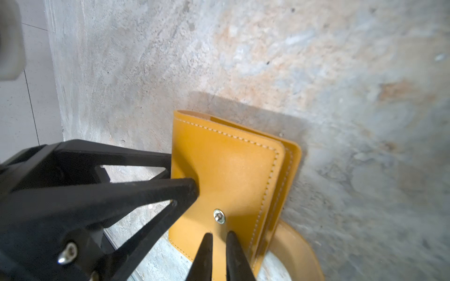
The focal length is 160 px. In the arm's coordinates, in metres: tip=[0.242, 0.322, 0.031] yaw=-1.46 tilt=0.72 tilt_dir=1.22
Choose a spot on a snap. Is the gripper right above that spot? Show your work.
Snap: at (219, 216)
Where the gripper would land: (221, 236)
Gap right in the image ~ -0.002 m
Gap up in the image ~ 0.012 m
Image right, in the arm's axes = (cos(yaw), sin(yaw)) = (cos(-1.46), sin(-1.46)) = (0.111, -0.994)
Image up, in the arm's axes = (-sin(yaw), cos(yaw)) = (0.994, 0.111)
Move = gap right * image right + gap up * image up = -0.002 * (0.111, -0.994) + 0.012 * (0.994, 0.111) = (0.012, 0.003) m
Target = tip + move = (0.242, 0.322) + (0.012, 0.003) = (0.254, 0.325) m
Distance to move = sqrt(0.012**2 + 0.003**2) = 0.012 m
Lined up (within 0.02 m)? 0.012 < 0.02, so yes
